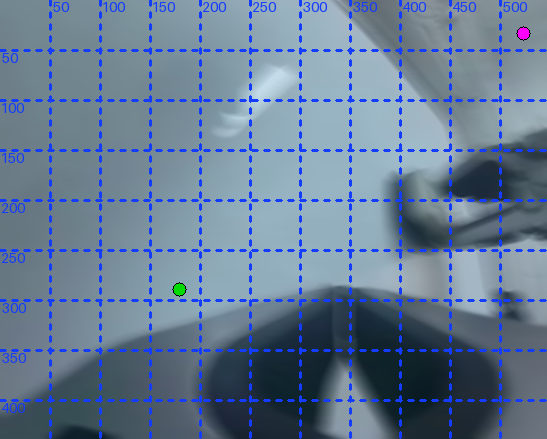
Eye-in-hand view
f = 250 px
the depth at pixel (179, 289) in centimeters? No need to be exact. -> 11
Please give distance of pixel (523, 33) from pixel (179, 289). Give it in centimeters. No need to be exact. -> 311
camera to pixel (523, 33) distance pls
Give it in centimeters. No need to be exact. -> 113
